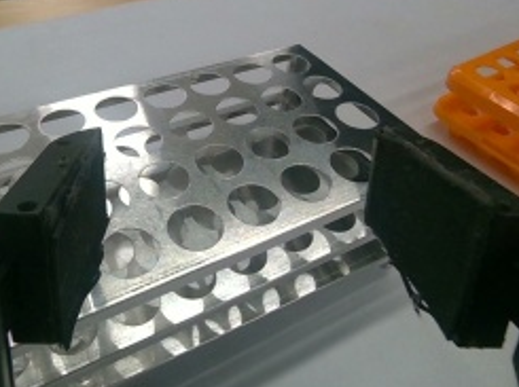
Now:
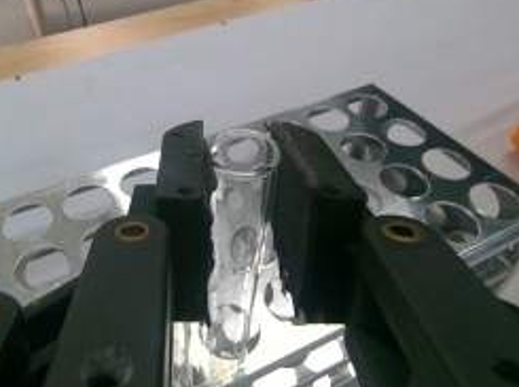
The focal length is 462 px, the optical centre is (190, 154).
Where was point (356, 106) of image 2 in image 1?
[284, 65]
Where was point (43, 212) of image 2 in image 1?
out of view
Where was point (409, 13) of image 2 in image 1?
out of view
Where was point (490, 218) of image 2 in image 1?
hidden
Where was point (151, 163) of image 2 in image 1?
[74, 106]
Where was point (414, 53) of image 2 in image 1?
[354, 31]
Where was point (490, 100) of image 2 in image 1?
[420, 76]
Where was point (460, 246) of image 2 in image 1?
[360, 185]
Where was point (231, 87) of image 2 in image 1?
[176, 55]
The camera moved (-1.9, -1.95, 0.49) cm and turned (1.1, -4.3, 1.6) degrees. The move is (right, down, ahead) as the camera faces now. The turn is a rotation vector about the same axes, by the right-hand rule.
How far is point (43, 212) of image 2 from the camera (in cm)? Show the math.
In image 1: out of view, so can't triangulate
Depth by eye: about 19.4 cm
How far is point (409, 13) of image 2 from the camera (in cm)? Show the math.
In image 1: out of view, so can't triangulate
Depth by eye: about 45.3 cm
